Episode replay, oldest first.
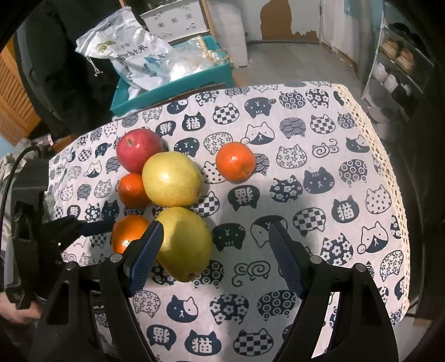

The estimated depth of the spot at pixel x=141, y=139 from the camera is 21 cm.
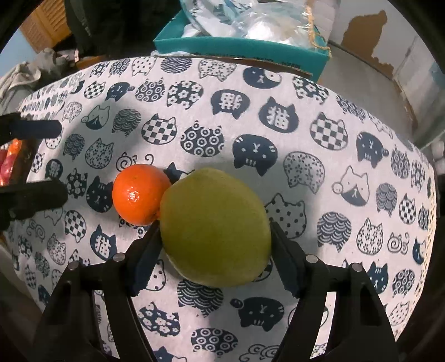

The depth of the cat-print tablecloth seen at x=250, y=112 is 15 cm.
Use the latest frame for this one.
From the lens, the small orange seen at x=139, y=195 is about 11 cm away.
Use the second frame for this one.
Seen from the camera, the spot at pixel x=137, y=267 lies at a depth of 7 cm.
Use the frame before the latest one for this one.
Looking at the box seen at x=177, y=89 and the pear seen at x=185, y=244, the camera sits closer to the pear.
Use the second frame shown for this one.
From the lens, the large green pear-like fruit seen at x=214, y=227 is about 8 cm away.
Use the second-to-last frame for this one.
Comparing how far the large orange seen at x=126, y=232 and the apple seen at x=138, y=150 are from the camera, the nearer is the large orange.
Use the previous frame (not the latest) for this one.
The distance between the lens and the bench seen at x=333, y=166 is 18 cm.
